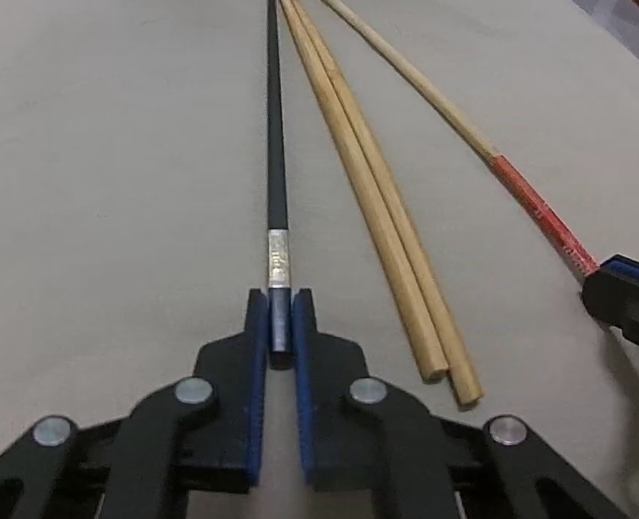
[INFO] the black chopstick at x=274, y=125 distance from lens: 16.1 cm
[INFO] point-to-point distance the black chopstick at x=274, y=125–point x=592, y=298: 13.0 cm
[INFO] farther from viewpoint point x=19, y=307 vs point x=133, y=437: point x=19, y=307
[INFO] point x=592, y=298 camera range: 13.6 cm
[INFO] line length point x=512, y=312 to point x=412, y=419: 7.9 cm
